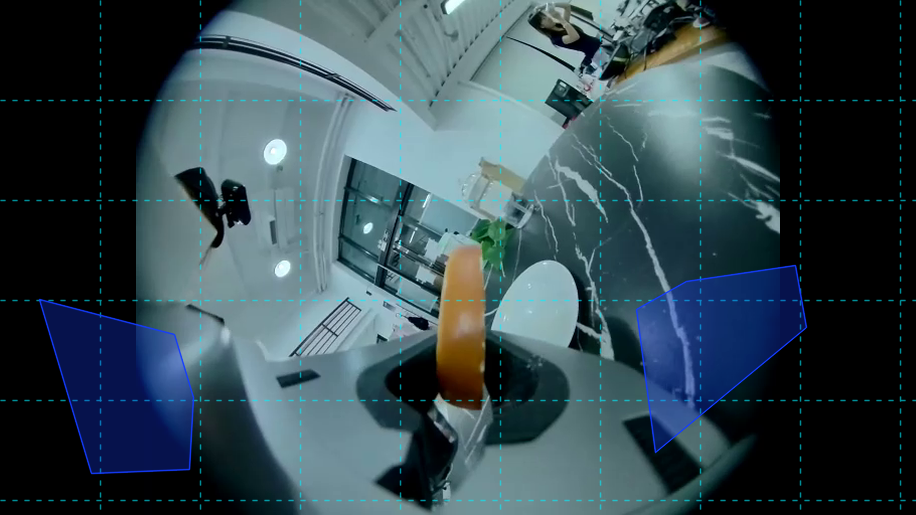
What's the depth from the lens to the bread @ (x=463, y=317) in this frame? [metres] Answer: About 0.08 m.
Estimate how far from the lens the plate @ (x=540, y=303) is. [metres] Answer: About 0.16 m.
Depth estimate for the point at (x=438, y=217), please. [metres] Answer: About 3.55 m.
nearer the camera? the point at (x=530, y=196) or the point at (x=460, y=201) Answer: The point at (x=530, y=196).
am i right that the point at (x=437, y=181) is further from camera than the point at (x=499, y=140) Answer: Yes.
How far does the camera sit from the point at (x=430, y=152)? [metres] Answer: About 2.67 m.
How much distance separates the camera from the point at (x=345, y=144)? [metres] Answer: About 2.73 m.
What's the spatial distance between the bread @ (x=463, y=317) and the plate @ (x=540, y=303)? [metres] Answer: About 0.13 m.
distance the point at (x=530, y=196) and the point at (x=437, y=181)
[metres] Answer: About 2.94 m.
